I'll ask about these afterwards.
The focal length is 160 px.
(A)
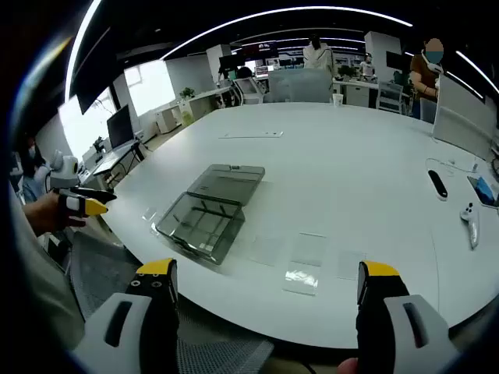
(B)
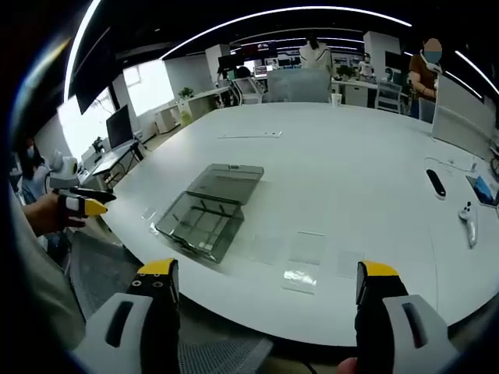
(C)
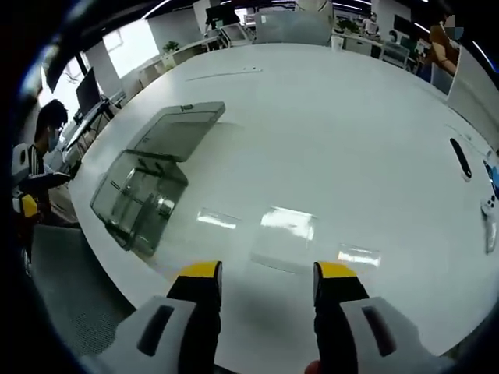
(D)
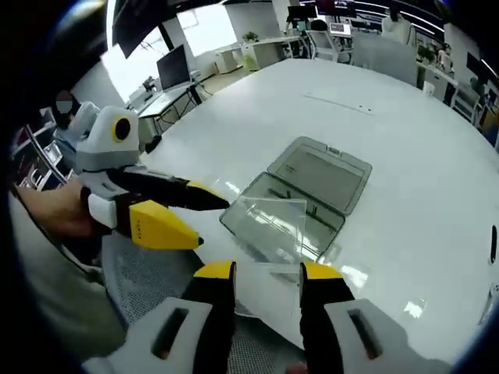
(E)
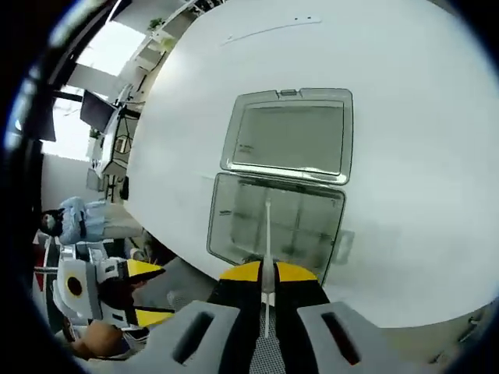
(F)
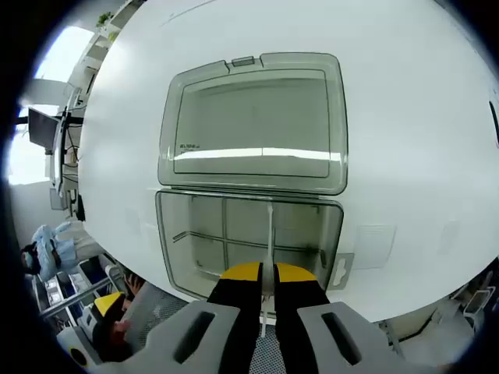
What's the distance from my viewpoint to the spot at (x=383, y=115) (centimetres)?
12.4 centimetres
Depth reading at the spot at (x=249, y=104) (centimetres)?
13.4 centimetres
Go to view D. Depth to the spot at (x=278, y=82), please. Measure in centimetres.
64.3 centimetres
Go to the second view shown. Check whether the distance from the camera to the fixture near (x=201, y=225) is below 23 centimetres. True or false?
false
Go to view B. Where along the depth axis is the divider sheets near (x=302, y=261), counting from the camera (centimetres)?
24.3 centimetres
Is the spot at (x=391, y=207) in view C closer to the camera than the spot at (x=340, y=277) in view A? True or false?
true
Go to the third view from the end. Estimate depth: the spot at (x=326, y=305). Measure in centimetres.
5.3 centimetres
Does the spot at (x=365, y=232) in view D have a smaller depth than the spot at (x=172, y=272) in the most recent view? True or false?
false
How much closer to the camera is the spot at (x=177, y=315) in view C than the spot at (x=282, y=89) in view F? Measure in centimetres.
8.0 centimetres
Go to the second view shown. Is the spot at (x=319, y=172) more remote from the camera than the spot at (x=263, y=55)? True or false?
false
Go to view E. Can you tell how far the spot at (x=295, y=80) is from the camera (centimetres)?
22.4 centimetres
